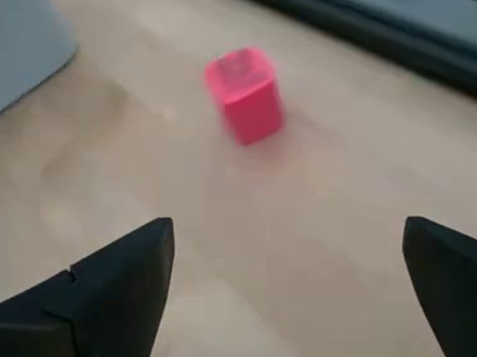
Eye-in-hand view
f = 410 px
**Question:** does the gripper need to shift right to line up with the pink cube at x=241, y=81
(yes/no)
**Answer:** no

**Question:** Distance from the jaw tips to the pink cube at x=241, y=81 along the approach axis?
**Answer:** 12.5 cm

